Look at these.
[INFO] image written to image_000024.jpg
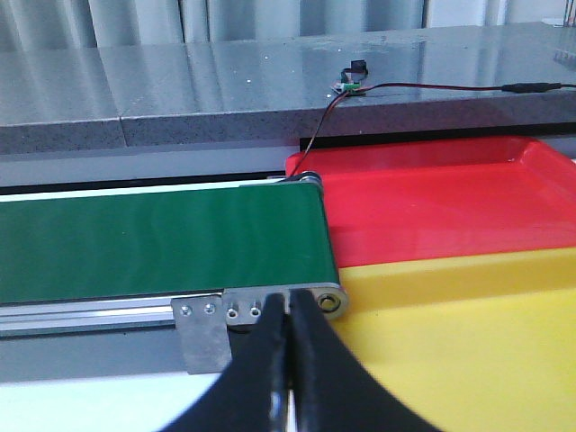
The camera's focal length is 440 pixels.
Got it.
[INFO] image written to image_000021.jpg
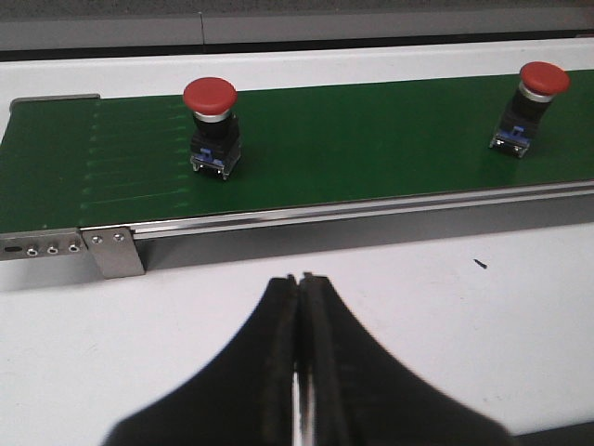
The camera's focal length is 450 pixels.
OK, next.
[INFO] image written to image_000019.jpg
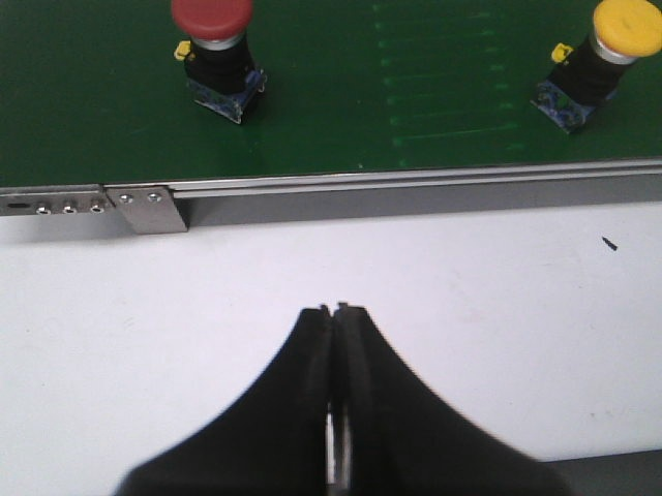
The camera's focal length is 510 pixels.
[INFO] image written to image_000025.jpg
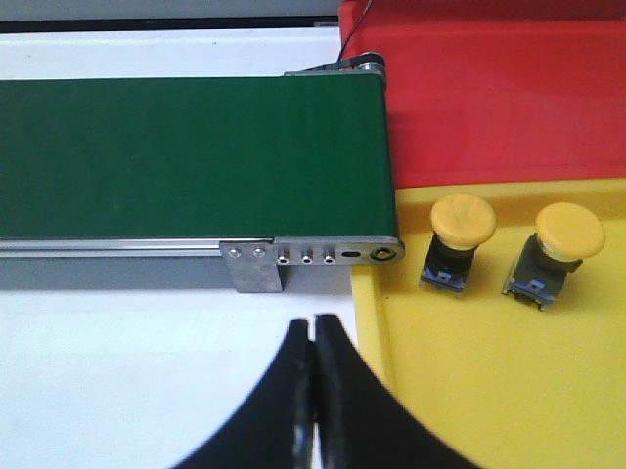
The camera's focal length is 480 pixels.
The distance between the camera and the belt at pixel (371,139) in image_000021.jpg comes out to 412 mm.
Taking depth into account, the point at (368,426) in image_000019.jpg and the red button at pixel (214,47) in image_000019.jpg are 227 mm apart.
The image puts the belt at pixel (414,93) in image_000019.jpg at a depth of 323 mm.
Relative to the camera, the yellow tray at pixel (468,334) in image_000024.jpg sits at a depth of 331 mm.
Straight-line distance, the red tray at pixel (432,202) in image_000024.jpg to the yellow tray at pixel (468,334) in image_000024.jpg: 206 mm.
